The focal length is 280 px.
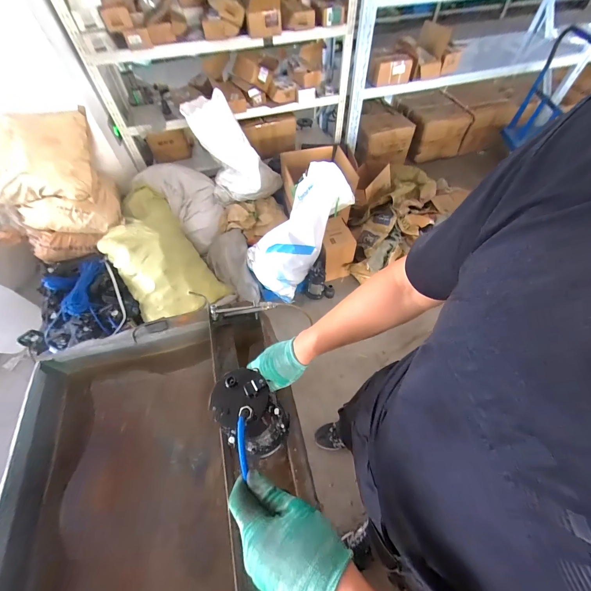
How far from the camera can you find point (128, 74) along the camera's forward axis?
1.69 metres

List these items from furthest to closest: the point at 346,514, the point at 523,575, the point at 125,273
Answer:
the point at 125,273
the point at 346,514
the point at 523,575

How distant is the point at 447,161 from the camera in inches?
86.93

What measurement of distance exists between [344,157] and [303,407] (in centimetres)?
150.7

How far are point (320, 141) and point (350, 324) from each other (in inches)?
94.04

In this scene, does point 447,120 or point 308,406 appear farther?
point 447,120

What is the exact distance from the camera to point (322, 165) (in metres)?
1.27

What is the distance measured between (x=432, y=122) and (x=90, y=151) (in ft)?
7.54

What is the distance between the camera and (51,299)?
132.6 centimetres

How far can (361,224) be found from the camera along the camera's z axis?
1.73 meters

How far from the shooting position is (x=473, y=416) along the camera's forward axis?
0.737 feet

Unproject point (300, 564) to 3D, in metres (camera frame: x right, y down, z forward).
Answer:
(0.004, 0.239, 0.246)

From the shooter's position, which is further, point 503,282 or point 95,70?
point 95,70

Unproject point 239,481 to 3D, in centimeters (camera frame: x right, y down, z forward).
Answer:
(-6.3, 21.1, 31.3)

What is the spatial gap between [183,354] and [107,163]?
4.405 feet

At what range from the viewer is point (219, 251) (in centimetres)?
159.5

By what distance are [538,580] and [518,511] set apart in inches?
1.48

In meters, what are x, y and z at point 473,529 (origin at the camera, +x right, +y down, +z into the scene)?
(0.153, 0.201, 0.237)

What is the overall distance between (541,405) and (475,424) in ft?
0.20

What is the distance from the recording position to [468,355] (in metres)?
0.23

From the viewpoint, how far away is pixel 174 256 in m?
1.45

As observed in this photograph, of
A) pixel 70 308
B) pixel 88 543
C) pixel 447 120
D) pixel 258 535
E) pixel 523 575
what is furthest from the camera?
pixel 447 120

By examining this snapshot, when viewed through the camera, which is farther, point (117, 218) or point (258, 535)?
point (117, 218)
